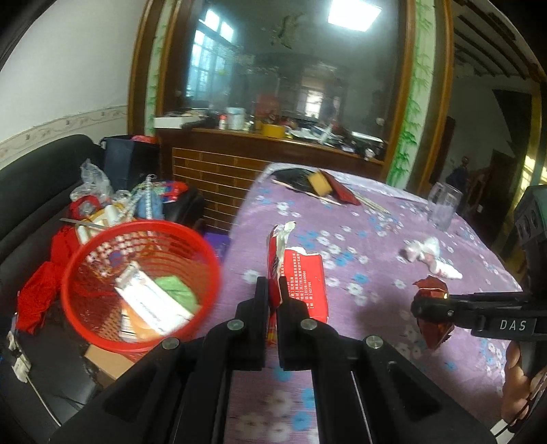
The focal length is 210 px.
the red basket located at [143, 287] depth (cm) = 24.6
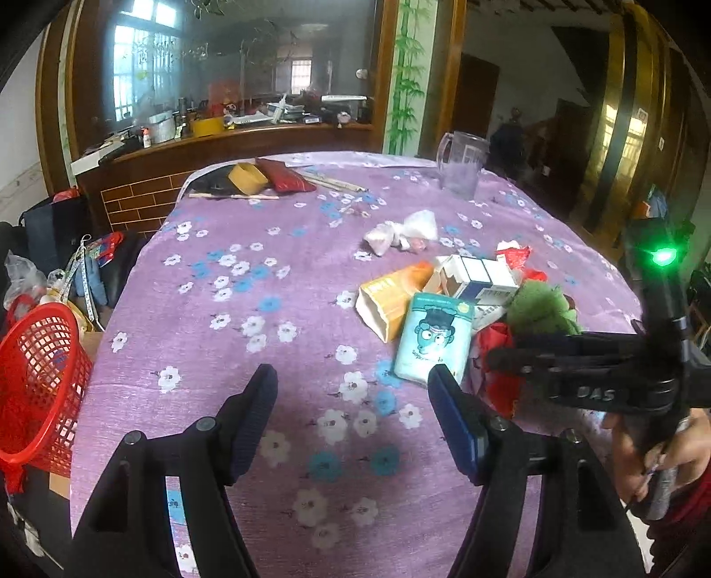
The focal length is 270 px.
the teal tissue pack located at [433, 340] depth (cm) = 21.0
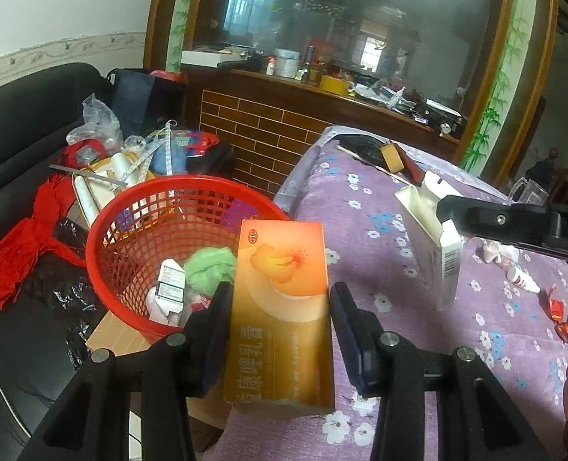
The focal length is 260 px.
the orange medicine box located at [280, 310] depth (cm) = 11.4
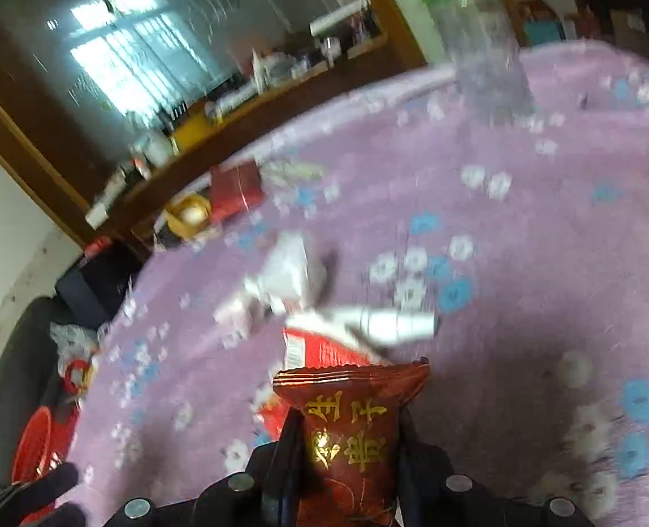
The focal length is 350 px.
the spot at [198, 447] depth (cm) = 22.8
